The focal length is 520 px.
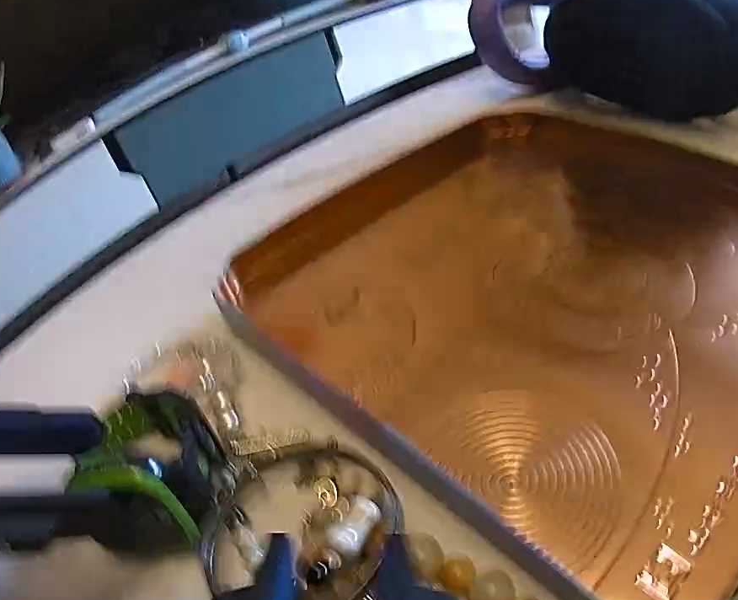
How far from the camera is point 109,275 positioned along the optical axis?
13.29 inches

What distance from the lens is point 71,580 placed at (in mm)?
150

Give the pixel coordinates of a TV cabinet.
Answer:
(187, 120)

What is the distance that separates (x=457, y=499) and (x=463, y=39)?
5.386 feet

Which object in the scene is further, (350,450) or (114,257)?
(114,257)

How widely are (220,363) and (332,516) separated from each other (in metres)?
0.103

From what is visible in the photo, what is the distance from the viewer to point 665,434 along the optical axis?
0.143 m

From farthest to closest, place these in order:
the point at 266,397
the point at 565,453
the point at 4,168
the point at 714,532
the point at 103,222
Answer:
the point at 103,222, the point at 4,168, the point at 266,397, the point at 565,453, the point at 714,532

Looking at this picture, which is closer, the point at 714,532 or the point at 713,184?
the point at 714,532

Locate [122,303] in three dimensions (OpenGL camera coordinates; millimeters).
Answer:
(-152, 3, -297)

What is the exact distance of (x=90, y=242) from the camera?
3.373 feet

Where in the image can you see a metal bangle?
[305, 525]

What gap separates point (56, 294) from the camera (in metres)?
1.009

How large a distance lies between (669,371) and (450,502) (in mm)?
94

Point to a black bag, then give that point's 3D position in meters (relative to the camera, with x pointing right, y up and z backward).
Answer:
(650, 49), at (0.183, 0.175, -0.277)

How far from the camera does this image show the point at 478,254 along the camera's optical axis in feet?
0.781

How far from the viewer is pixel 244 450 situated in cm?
17.8

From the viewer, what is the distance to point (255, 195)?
36.3cm

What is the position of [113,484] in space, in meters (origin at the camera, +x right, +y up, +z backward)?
(-0.076, -0.052, -0.133)

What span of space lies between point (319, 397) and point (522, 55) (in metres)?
0.348
